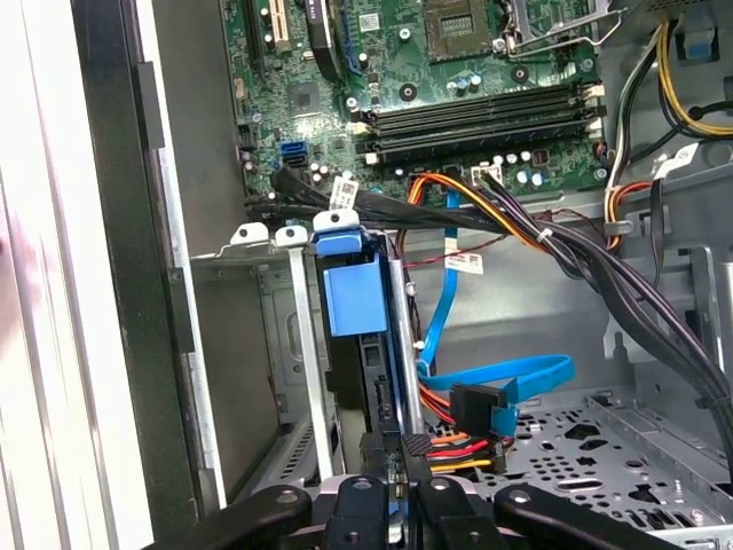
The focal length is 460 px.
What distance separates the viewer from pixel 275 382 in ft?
1.088

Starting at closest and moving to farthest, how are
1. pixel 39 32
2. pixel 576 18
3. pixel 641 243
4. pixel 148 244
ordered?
pixel 148 244, pixel 641 243, pixel 576 18, pixel 39 32

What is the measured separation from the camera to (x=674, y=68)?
301 mm

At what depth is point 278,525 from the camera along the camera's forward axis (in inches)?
3.84

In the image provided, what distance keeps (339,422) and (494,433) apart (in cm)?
6.0

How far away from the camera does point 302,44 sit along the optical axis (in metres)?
0.309

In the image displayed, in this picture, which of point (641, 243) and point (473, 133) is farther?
point (473, 133)

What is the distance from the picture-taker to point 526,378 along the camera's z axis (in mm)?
186

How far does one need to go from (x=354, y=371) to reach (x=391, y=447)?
35 millimetres

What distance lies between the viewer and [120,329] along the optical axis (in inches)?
6.44

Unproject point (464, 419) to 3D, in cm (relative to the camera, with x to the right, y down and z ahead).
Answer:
(3.8, 5.3, 17.2)

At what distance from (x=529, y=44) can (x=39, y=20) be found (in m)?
0.362

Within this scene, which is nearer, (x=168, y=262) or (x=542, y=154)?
(x=168, y=262)

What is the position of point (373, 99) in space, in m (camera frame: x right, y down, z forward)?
(0.007, -0.123, 0.308)

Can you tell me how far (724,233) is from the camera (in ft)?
0.666

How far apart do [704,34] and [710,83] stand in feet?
0.103

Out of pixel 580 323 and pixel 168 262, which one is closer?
pixel 168 262

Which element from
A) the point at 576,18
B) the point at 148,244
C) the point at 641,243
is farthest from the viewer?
the point at 576,18

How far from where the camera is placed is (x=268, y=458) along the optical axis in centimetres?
26.9

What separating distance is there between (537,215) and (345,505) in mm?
257

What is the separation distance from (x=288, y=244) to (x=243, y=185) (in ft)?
0.493

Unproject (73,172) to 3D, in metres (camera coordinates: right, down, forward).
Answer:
(-0.223, -0.083, 0.346)

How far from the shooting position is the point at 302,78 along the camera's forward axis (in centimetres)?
31.2
